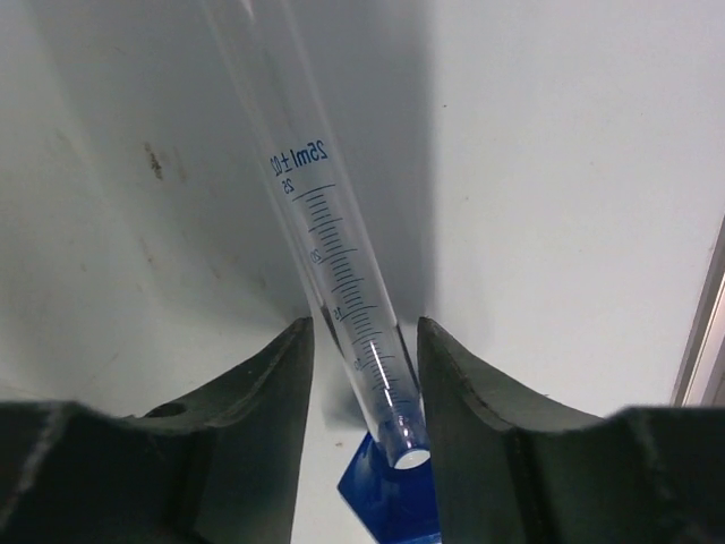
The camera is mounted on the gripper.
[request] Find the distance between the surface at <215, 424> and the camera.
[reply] Measured from the camera, the surface at <215, 424> is 6.1 cm away.
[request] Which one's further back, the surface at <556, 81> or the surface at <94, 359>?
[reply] Between the surface at <556, 81> and the surface at <94, 359>, the one lying at greater depth is the surface at <94, 359>.
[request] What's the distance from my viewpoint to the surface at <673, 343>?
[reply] The distance between the lens and the surface at <673, 343> is 17.6 cm.
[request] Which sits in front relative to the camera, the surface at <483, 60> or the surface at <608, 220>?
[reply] The nearer to the camera, of the surface at <483, 60> and the surface at <608, 220>, is the surface at <483, 60>.
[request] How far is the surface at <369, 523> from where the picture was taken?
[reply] The range from the camera to the surface at <369, 523> is 14.1 cm.
